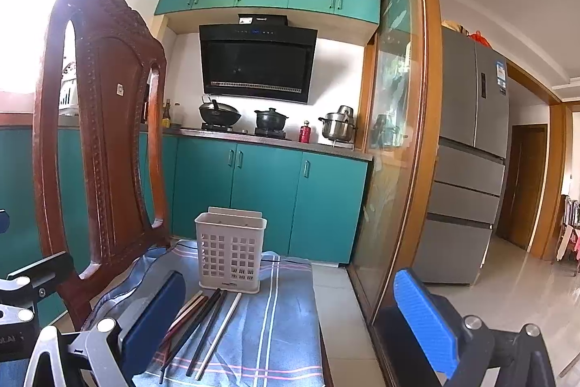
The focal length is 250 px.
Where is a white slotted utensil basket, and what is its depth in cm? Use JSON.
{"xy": [230, 241], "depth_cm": 43.8}
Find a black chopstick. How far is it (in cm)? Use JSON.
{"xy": [221, 301], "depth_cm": 42.1}
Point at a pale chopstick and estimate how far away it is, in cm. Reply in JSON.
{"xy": [214, 343], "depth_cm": 30.5}
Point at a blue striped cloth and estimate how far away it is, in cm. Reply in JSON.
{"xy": [262, 376], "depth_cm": 26.1}
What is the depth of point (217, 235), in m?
0.434
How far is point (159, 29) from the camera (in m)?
1.299
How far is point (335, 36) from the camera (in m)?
1.562
